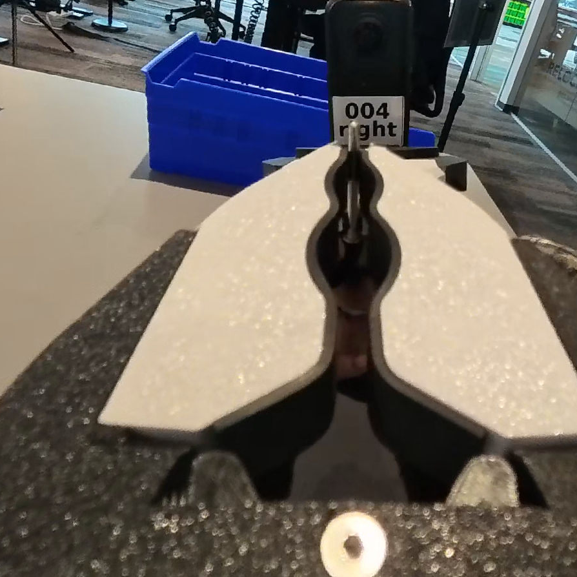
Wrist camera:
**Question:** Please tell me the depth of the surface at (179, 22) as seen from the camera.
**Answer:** ~416.0 centimeters

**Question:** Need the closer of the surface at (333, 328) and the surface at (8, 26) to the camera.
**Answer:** the surface at (333, 328)

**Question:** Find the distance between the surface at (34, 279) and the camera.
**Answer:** ~38.1 centimeters

